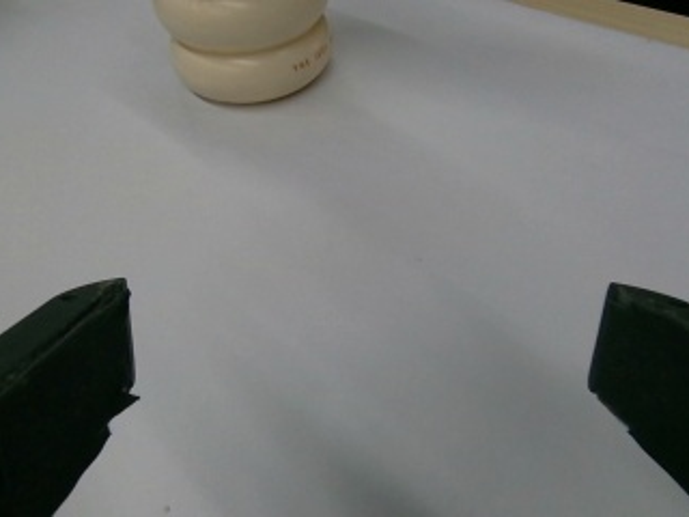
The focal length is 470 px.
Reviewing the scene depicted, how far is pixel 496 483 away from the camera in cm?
14.8

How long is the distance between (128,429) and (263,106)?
19.7 cm

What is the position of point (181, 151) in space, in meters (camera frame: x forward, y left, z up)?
(0.257, 0.092, 0.060)

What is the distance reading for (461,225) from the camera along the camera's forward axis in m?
0.217

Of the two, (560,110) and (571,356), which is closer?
(571,356)

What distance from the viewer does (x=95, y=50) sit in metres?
0.337

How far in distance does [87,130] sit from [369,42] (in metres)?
0.195

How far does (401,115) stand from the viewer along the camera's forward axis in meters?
0.271

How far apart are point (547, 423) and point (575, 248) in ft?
0.267

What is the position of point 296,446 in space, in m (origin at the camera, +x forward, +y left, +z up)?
(0.156, 0.017, -0.063)

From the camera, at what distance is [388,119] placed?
0.268 m

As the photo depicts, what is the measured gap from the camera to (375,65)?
0.306 metres

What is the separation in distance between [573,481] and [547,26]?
29.9 cm

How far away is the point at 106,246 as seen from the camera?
0.704ft

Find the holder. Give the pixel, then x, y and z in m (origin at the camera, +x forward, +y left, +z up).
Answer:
(248, 39), at (0.246, 0.051, 0.117)

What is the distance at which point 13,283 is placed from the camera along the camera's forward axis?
0.203 meters

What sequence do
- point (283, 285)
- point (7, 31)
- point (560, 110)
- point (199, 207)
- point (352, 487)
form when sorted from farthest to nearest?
point (7, 31) > point (560, 110) > point (199, 207) > point (283, 285) > point (352, 487)

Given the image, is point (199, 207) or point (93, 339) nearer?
point (93, 339)
